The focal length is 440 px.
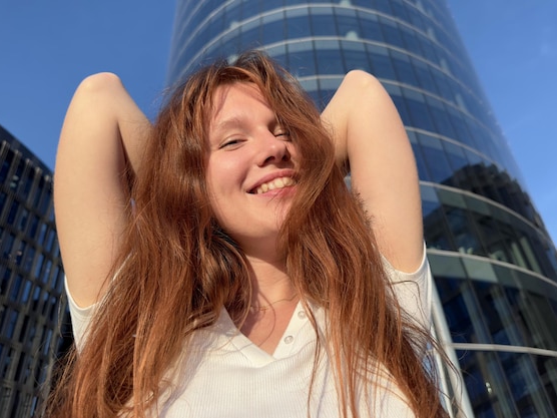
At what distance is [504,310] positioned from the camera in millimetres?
10538

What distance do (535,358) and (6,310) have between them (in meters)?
36.0

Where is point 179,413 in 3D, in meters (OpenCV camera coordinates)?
(-0.25, 0.51, 1.12)

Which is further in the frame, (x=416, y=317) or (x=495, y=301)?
(x=495, y=301)

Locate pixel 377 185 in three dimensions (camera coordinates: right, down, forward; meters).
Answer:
(0.35, -0.08, 1.55)

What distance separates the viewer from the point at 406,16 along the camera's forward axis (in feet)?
61.4

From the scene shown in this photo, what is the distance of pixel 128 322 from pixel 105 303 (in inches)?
3.6

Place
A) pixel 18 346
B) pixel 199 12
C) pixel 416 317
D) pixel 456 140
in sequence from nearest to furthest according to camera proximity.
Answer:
pixel 416 317 < pixel 456 140 < pixel 199 12 < pixel 18 346

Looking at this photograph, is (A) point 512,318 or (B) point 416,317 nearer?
(B) point 416,317

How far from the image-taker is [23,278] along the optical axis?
1445 inches

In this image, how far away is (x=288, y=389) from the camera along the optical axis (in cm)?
117

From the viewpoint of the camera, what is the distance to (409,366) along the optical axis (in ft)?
4.07

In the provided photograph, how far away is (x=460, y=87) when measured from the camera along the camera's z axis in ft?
57.1

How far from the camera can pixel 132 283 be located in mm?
1350

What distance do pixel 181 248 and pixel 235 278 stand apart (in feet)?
0.75

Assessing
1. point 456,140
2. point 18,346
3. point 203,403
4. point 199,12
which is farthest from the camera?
point 18,346

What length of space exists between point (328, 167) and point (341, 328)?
0.53 meters

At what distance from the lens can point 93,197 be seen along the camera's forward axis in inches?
53.3

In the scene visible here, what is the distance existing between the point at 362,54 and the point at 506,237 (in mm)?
7889

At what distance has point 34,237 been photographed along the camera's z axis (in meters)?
39.0

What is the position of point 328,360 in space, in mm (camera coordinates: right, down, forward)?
(139, 422, 1234)

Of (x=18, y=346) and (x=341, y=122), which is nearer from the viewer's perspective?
(x=341, y=122)

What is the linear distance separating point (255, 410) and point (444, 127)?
1481 cm
